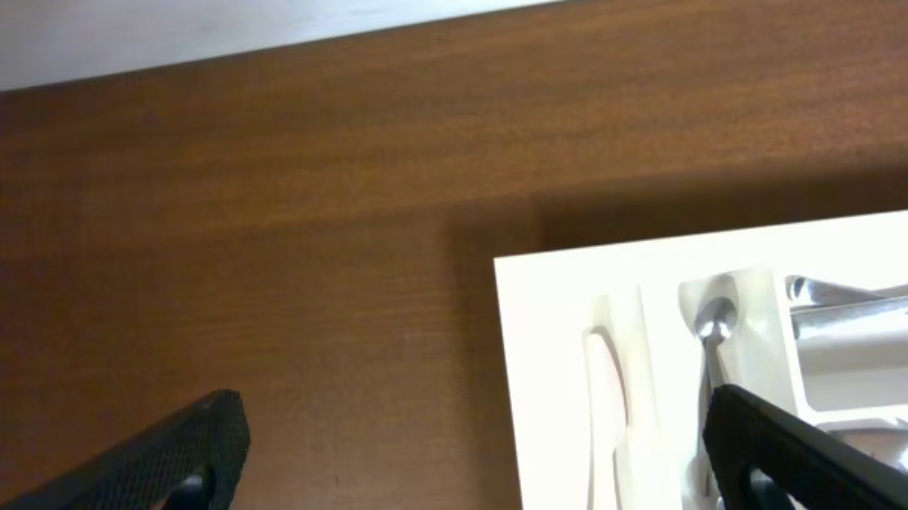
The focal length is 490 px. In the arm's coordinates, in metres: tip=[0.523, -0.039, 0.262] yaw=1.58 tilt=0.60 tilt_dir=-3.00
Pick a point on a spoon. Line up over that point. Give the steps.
Spoon: at (892, 441)
Spot straight below the gripper: (510, 339)
Error right in the picture ≈ 0.252 m
Error up in the picture ≈ -0.066 m
Picture right, in the arm's axes = (cos(yaw), sin(yaw)) = (cos(1.58), sin(1.58)) = (-0.009, 1.000)
Picture up, in the arm's axes = (-sin(yaw), cos(yaw)) = (-1.000, -0.009)
Move = error right * picture right + error up * picture up = 0.252 * (-0.009, 1.000) + (-0.066) * (-1.000, -0.009) = (0.064, 0.253) m
New position = tip + move = (0.523, -0.039) + (0.064, 0.253) = (0.587, 0.214) m
Distance to move = sqrt(0.064^2 + 0.253^2) = 0.261 m
Lined up before the move (within 0.02 m)? 0.261 >= 0.02, so no
